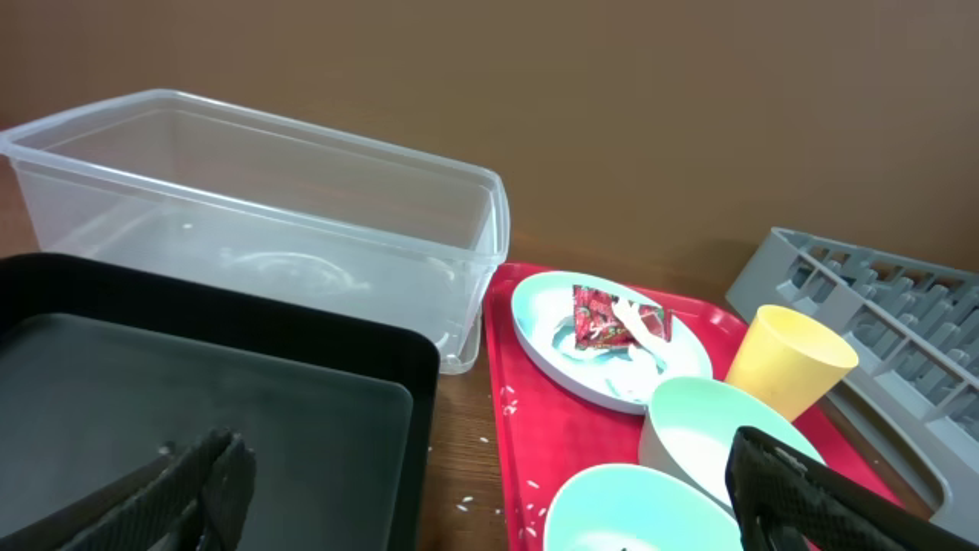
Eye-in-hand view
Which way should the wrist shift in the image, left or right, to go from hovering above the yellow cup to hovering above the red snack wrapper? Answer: left
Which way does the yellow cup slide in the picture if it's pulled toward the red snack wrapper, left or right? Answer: left
